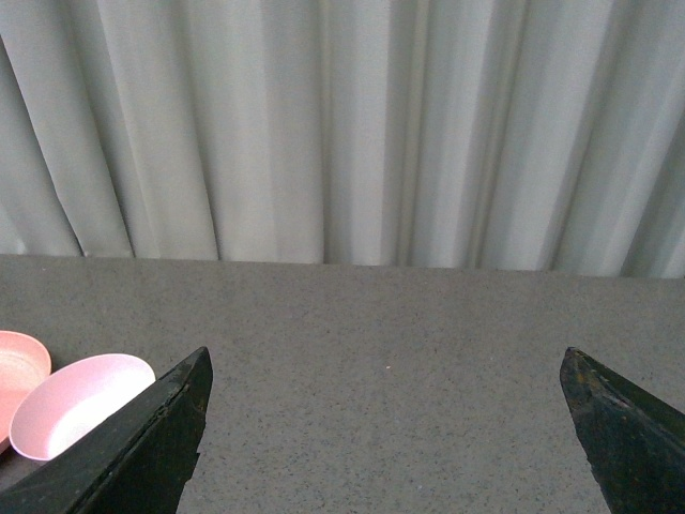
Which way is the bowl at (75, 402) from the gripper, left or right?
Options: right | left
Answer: left
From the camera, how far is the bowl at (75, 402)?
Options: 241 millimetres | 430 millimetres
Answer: 430 millimetres
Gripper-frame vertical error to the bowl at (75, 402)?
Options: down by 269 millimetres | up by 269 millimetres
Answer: down by 269 millimetres
